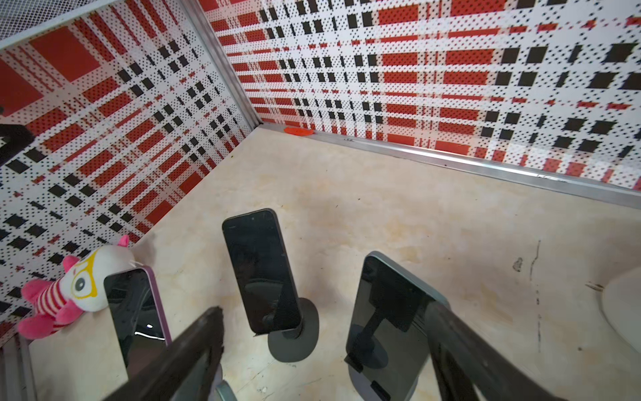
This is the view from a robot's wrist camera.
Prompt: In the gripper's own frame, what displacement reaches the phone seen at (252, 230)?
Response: left 8.6 cm; down 7.2 cm; forward 16.8 cm

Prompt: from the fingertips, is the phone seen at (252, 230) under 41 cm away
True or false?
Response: true

